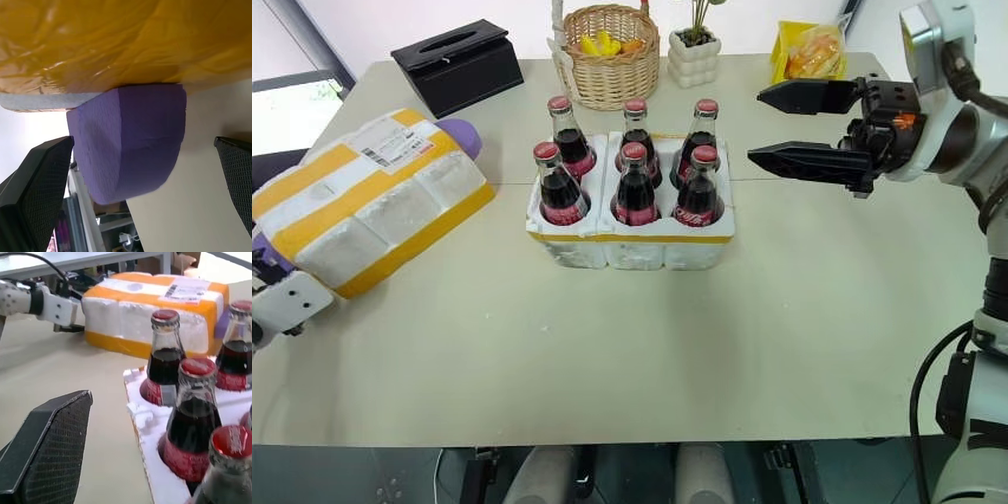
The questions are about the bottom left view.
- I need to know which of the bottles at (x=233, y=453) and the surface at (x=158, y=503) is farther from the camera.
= surface at (x=158, y=503)
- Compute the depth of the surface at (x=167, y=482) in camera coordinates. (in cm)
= 25.2
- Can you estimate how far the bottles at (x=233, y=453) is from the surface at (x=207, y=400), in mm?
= 77
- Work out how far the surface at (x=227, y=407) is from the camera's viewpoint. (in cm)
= 31.5
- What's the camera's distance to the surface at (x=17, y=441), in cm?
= 7.0
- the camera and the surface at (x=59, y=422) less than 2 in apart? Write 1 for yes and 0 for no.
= 0
